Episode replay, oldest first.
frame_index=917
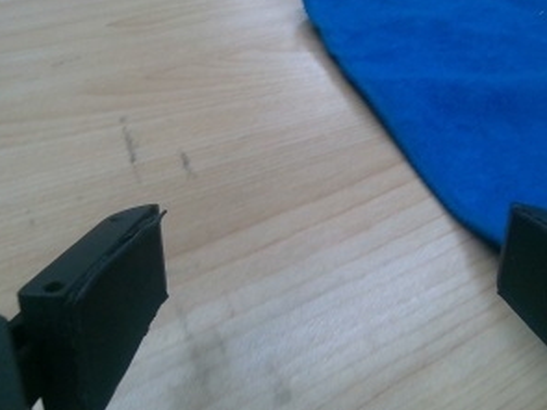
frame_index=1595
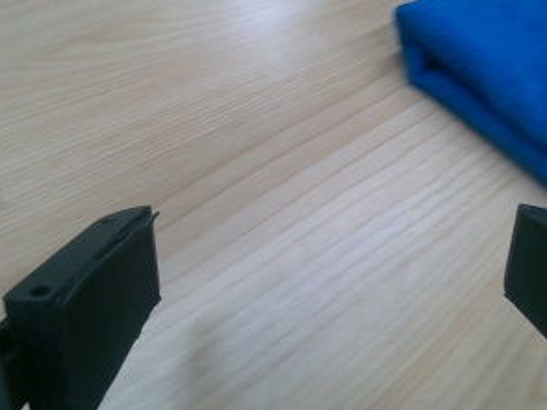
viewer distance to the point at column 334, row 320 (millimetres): 135
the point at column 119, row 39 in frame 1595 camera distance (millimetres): 203
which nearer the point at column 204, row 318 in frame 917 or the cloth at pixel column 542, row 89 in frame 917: point at column 204, row 318 in frame 917
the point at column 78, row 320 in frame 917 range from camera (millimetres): 64
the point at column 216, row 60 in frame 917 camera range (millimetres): 218
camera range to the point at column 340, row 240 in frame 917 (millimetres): 157
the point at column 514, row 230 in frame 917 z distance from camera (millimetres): 90
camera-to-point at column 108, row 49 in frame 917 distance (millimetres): 221
